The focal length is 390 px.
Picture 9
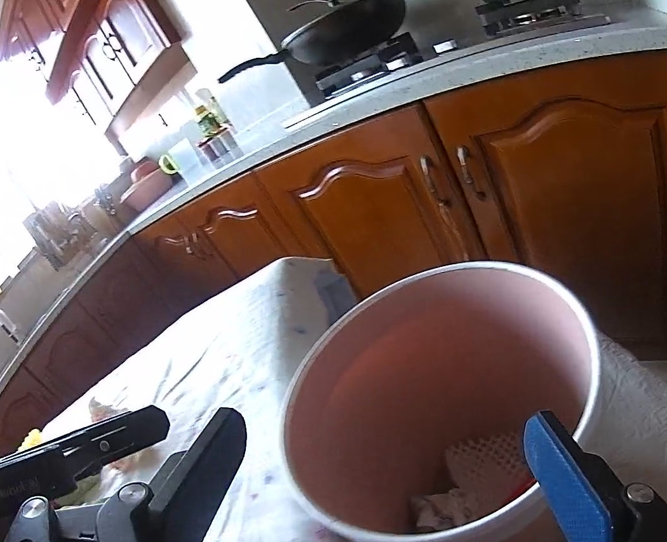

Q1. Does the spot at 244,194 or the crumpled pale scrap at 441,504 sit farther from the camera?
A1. the spot at 244,194

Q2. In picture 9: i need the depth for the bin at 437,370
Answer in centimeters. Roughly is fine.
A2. approximately 33 cm

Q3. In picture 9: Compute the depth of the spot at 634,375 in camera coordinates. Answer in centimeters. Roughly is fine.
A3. approximately 33 cm

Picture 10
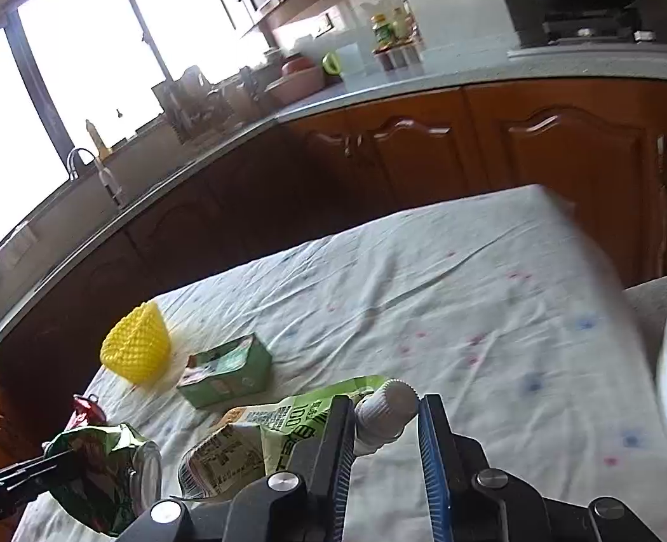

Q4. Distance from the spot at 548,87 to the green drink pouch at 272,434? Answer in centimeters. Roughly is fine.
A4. approximately 73 cm

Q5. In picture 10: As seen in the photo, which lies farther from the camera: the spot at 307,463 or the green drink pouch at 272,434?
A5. the green drink pouch at 272,434

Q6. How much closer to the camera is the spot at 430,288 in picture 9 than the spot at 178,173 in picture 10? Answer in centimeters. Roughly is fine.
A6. 107 cm

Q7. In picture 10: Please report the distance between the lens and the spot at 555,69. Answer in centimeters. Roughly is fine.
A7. approximately 54 cm

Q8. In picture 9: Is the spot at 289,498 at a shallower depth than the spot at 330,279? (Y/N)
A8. Y

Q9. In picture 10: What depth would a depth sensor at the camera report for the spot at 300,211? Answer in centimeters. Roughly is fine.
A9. approximately 160 cm

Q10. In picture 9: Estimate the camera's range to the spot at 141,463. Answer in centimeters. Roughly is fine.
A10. approximately 33 cm

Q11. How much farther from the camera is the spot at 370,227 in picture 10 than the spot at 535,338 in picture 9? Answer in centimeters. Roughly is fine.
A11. 24 cm

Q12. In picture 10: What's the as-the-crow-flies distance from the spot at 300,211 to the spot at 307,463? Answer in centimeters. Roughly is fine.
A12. approximately 154 cm

